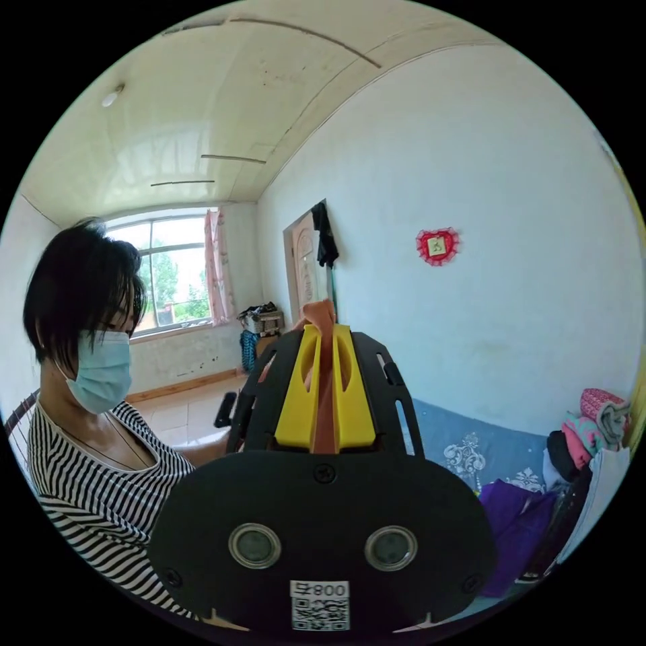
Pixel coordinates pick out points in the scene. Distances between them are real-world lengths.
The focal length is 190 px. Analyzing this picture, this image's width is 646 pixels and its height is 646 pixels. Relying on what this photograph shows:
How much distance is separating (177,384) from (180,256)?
9.510 ft

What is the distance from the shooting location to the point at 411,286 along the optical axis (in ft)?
4.72

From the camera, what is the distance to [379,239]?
158.4 centimetres

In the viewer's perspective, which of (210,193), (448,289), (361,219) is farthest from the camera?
(210,193)

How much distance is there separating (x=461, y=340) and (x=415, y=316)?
426 millimetres

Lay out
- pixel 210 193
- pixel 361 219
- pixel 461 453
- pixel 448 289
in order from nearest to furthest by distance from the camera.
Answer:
pixel 461 453 → pixel 448 289 → pixel 361 219 → pixel 210 193

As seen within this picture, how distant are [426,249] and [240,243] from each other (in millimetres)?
3963

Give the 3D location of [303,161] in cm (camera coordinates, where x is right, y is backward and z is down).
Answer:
(-32.7, -214.9, -250.3)

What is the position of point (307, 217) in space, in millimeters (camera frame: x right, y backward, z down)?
(-252, -2392, -1571)

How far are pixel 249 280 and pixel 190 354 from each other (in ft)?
6.99

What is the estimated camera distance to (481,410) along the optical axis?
1071mm

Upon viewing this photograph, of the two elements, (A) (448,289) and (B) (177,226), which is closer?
(A) (448,289)

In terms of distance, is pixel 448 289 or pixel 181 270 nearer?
pixel 448 289

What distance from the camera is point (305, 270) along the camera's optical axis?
9.019 ft

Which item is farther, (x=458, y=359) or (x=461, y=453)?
(x=458, y=359)

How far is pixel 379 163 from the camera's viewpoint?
129.9cm

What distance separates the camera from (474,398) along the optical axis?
1.12 metres

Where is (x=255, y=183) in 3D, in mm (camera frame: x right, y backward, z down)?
(-1427, -3006, -2953)

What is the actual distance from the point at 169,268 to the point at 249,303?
81.76 inches

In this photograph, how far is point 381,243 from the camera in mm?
1568

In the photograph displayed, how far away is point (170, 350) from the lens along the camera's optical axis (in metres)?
3.26

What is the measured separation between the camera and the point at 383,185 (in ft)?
4.47

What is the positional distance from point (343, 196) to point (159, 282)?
412.3 cm
